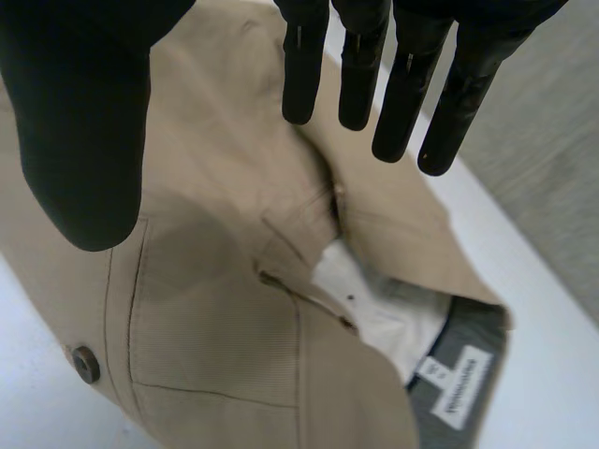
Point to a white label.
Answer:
[454, 380]

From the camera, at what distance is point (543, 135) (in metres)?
0.57

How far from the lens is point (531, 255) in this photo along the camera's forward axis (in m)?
0.57

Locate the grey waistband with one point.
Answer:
[473, 323]

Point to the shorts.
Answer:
(216, 310)

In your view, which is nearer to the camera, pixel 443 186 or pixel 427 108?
pixel 443 186

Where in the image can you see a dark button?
(85,365)

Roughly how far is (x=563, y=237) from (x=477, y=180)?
0.16 m

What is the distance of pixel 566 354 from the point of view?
0.43m

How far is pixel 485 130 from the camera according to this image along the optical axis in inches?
25.30

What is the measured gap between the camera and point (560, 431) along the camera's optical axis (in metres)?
0.34

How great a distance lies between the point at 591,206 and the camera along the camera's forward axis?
0.53 meters

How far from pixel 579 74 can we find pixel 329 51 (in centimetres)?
38.9

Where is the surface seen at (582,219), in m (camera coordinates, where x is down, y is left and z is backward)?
(-0.003, -0.423, -0.539)

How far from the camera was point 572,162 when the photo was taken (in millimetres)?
547

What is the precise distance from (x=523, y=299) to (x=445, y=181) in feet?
0.67

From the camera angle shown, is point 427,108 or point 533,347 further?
point 427,108

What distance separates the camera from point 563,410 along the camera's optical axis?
36.6 centimetres

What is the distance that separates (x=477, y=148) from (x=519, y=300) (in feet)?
1.00

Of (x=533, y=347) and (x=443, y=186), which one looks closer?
(x=533, y=347)

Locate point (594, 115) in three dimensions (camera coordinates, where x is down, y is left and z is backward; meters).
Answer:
(-0.152, -0.429, -0.524)
